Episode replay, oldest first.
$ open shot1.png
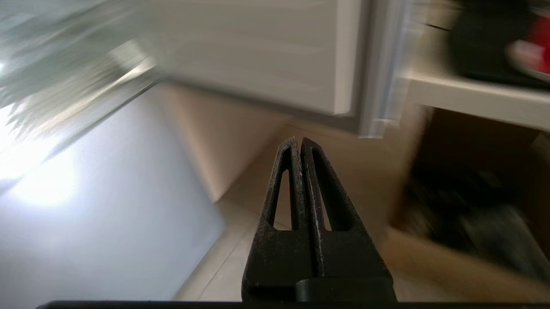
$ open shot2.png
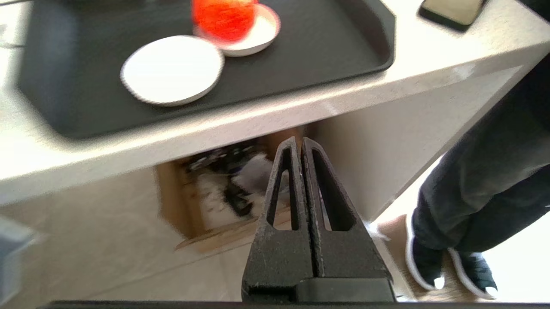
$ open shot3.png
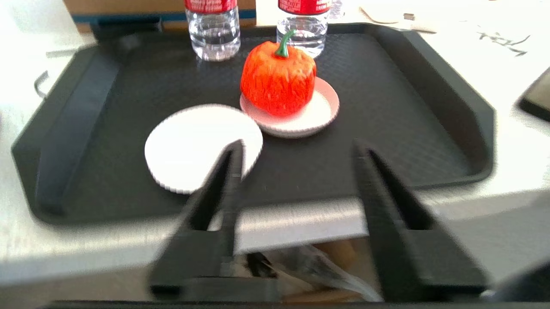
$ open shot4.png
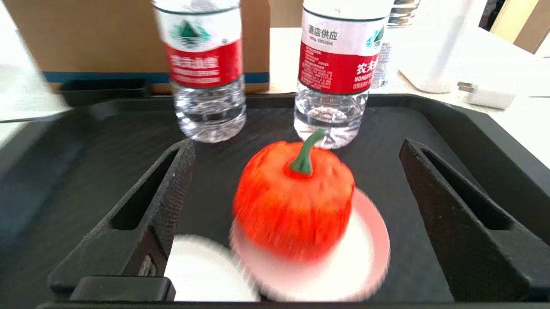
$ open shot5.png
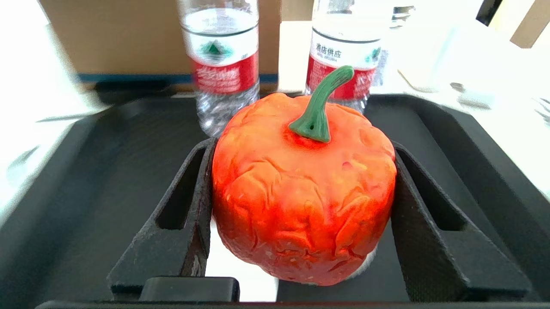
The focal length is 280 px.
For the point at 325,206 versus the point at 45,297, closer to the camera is the point at 325,206.
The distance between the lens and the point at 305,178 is 8.3 cm.
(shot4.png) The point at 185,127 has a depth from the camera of 26.9 cm.
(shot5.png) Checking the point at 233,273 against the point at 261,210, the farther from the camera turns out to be the point at 233,273.
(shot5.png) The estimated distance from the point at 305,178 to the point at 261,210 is 1.6 cm.
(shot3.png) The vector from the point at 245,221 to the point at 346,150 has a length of 11.9 cm.
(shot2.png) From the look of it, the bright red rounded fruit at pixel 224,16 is 30.8 cm from the camera.
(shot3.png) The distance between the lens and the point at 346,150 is 27.2 cm.
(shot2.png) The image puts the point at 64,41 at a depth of 33.2 cm.
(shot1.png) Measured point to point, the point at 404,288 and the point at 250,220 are 62.9 cm apart.
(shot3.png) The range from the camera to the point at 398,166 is 26.5 cm.
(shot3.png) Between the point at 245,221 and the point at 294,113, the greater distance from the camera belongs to the point at 294,113.
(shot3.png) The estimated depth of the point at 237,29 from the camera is 35.2 cm.
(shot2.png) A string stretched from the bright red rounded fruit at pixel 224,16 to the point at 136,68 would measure 11.5 cm.
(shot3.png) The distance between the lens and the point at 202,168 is 24.1 cm.
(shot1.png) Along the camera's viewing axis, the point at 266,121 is 151.4 cm out.
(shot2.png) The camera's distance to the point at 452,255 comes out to 108.5 cm.
